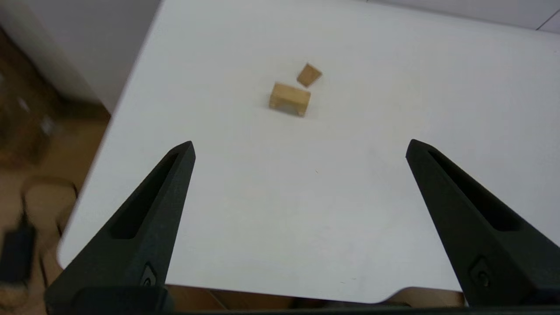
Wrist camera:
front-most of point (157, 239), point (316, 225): point (157, 239)
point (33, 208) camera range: 98 centimetres
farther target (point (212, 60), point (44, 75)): point (44, 75)
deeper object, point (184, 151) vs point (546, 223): point (546, 223)
